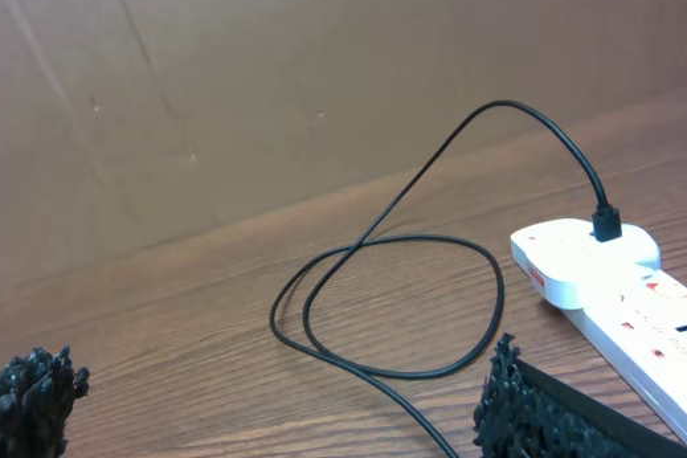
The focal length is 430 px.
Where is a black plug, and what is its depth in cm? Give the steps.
Location: (606, 217)
Endpoints: (605, 207), (609, 240)
Size in pixels = sqrt((609 - 605)**2 + (240 - 207)**2) = 33 px
Physical size ~ 2.1 cm
Distance from the camera = focal length * physical size / size in pixels = 430 * 2.1 / 33 = 27.4 cm
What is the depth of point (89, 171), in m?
0.639
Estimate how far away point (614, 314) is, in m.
0.261
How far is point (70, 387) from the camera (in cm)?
9.5
